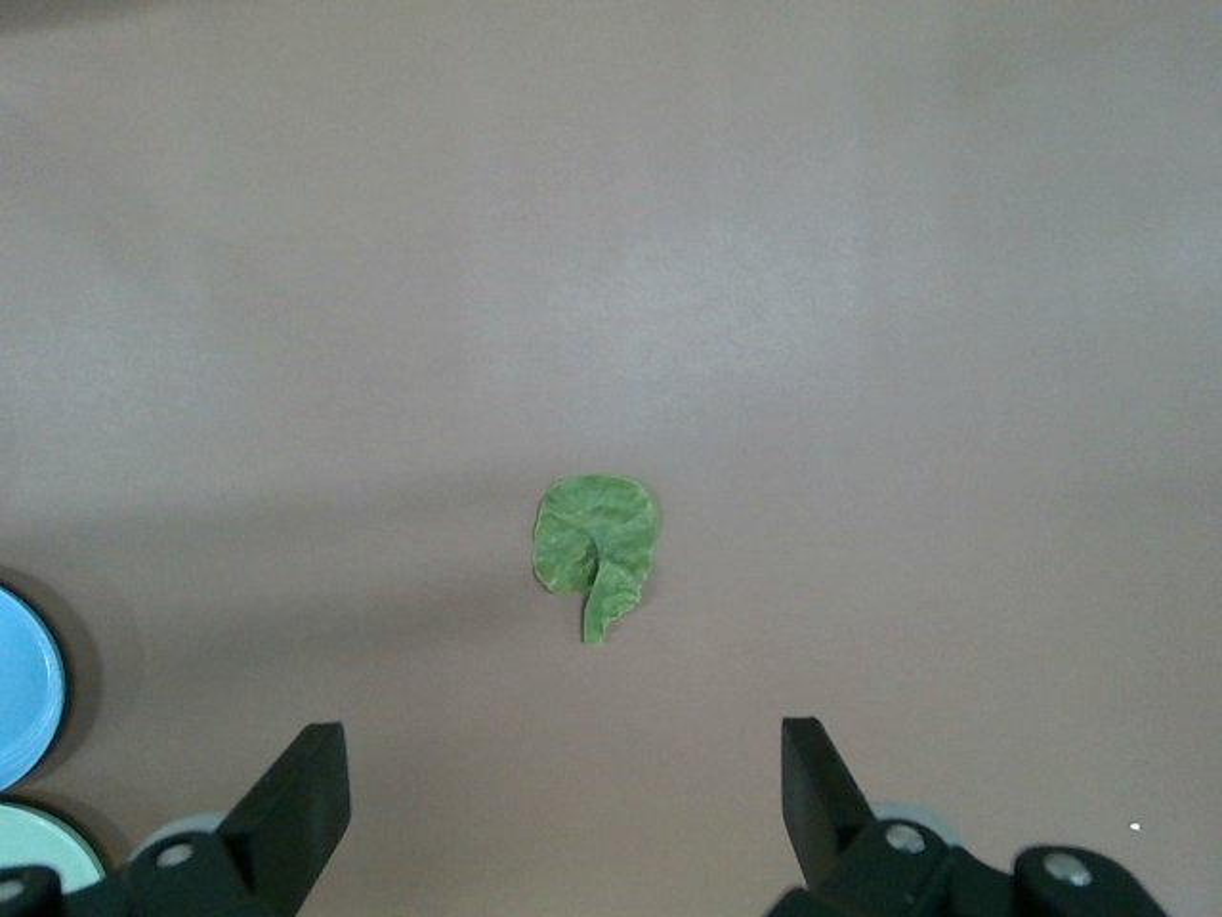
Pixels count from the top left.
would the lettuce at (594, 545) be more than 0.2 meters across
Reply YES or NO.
NO
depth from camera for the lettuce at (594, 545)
25.0 inches
